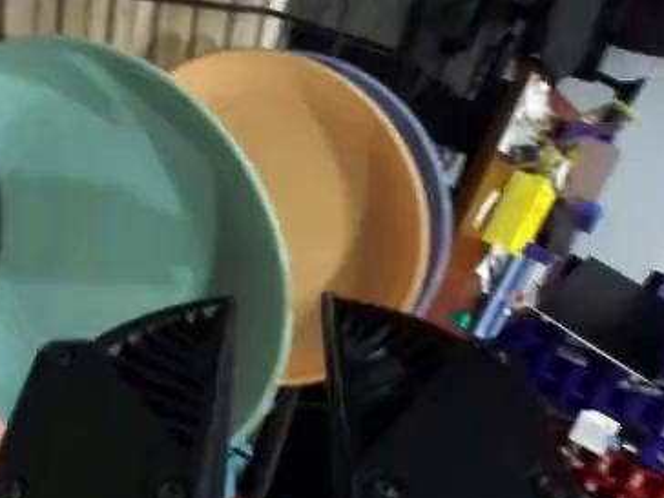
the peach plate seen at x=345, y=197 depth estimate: 34 centimeters
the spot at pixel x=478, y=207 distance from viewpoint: 155 centimeters
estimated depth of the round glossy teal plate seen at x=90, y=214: 26 centimeters
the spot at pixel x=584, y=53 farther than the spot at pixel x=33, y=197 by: 227 centimeters
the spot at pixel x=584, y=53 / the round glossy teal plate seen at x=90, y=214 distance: 259 centimeters
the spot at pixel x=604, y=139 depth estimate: 153 centimeters
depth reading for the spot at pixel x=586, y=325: 330 centimeters
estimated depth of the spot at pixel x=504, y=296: 219 centimeters
